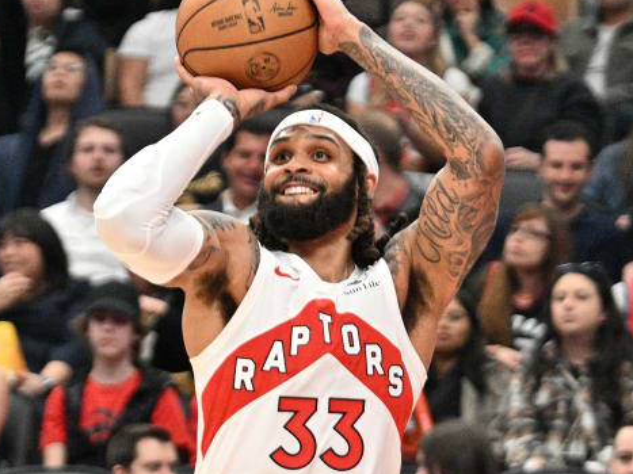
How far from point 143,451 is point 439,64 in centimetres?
561

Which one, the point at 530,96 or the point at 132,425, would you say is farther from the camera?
the point at 530,96

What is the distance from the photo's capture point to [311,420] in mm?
8851

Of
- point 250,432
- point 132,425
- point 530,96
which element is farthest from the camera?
point 530,96

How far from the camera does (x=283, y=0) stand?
30.0ft

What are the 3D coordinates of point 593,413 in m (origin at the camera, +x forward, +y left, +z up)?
(13.86, -1.13, -0.72)

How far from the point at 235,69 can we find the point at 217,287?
609mm

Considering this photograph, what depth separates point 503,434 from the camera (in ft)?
46.5

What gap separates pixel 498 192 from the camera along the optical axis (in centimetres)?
932

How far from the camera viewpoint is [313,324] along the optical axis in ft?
29.5

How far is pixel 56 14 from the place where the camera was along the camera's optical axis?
20.1m

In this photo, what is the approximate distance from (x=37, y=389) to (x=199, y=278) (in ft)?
20.3

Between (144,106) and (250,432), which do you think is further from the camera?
(144,106)

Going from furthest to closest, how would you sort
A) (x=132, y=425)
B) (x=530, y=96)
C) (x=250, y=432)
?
(x=530, y=96), (x=132, y=425), (x=250, y=432)

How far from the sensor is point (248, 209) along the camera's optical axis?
16.0m

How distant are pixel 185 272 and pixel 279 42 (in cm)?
72

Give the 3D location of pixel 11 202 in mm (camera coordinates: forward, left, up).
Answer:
(18394, 1651, 187)

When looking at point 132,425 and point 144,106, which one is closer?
point 132,425

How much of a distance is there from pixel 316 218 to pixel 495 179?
0.51m

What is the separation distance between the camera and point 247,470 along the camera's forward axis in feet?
28.9

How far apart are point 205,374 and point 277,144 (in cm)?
71

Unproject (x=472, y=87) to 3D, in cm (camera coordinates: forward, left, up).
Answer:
(1877, -86, 83)

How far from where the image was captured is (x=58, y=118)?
60.5ft
